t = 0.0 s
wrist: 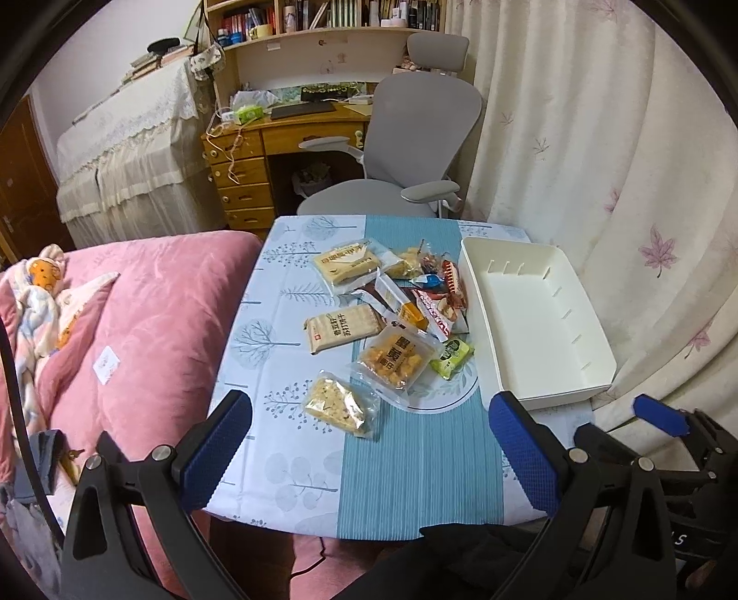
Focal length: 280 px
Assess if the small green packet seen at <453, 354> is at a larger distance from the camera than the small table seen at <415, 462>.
Yep.
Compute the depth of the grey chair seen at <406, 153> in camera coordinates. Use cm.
92.5
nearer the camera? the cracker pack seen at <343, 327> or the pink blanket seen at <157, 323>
cracker pack
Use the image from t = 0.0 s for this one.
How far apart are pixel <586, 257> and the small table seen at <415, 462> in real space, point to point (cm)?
46.8
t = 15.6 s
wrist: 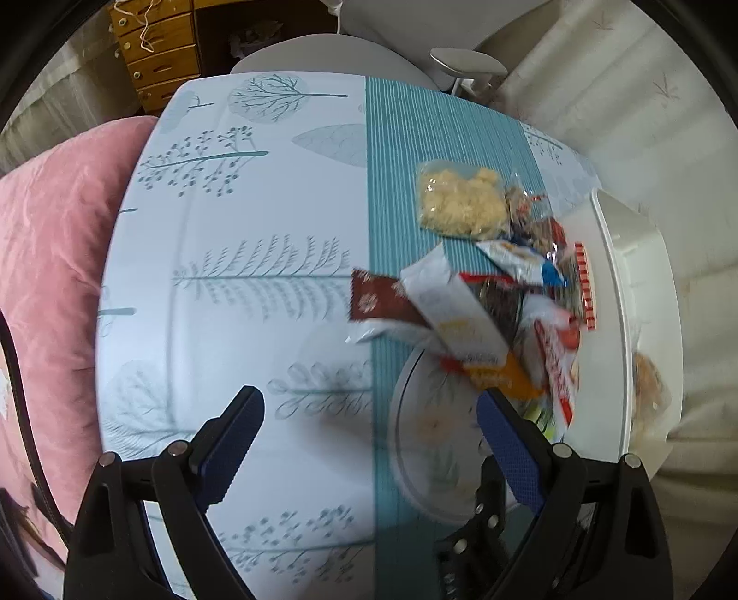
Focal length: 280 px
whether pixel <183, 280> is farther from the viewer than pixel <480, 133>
Nope.
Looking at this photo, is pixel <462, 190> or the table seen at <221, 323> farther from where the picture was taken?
pixel <462, 190>
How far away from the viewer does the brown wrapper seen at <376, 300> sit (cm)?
18.8
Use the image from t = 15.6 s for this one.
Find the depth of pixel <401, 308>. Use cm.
19.0
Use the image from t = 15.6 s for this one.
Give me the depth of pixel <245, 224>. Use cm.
19.2
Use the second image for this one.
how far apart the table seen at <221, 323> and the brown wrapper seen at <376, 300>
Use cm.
10.8
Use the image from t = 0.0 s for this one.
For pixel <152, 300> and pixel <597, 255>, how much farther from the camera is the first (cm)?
29.8
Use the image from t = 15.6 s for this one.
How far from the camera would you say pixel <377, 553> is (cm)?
16.9
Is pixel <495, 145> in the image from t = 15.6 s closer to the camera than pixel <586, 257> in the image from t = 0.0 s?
Yep.
